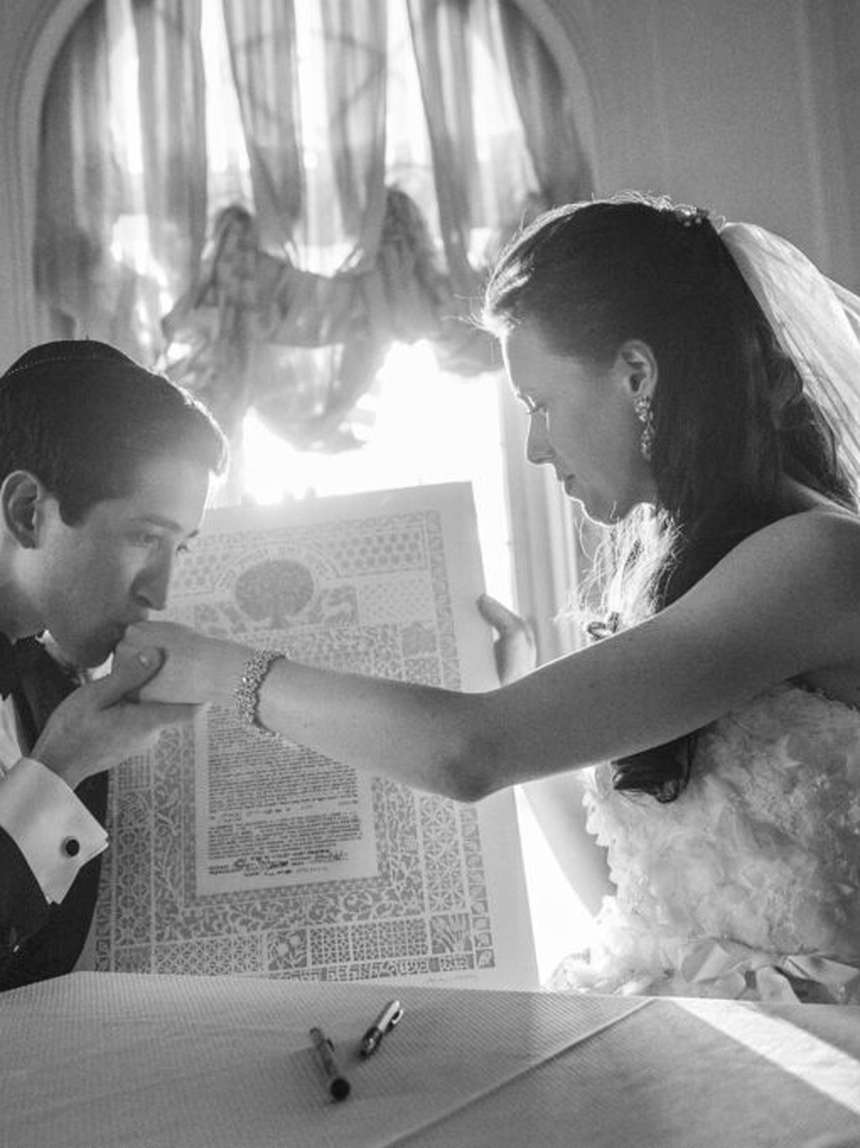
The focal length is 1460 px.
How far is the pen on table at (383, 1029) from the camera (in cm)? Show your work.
Endpoints: (402, 1002), (358, 1057)
True size ≈ 4.4 cm
Size in pixels = √((402 − 358)² + (1057 − 1002)²) = 70 px
Depth = focal length × true size ÷ size in pixels = 1460 × 4.4 ÷ 70 = 91.8 cm
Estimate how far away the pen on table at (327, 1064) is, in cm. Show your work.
Endpoints: (315, 1027), (343, 1101)
True size ≈ 4.5 cm
Size in pixels = √((343 − 315)² + (1101 − 1027)²) = 79 px
Depth = focal length × true size ÷ size in pixels = 1460 × 4.5 ÷ 79 = 83.2 cm
